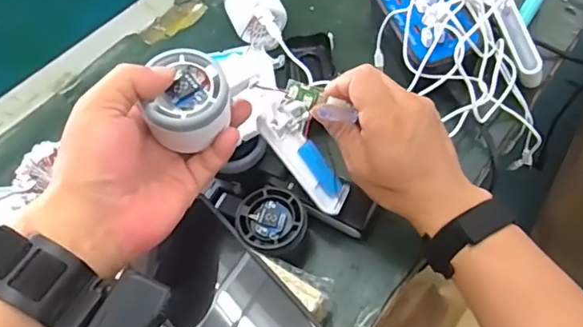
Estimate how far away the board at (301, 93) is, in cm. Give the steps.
Edge pixels: (286, 87), (321, 97)
Physical size ~ 2.8 cm
Size in pixels = sqrt((321 - 286)**2 + (97 - 87)**2) = 36 px
Focal length ~ 530 px
Distance from the camera = focal length * physical size / size in pixels = 530 * 2.8 / 36 = 41.2 cm
